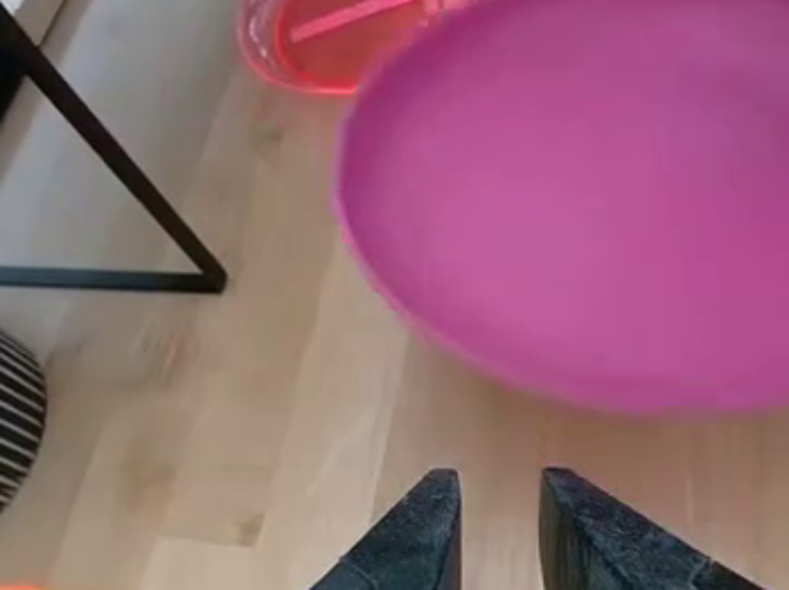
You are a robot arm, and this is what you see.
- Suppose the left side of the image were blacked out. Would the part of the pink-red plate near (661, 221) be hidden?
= no
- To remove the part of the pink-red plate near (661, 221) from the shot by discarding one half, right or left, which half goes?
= right
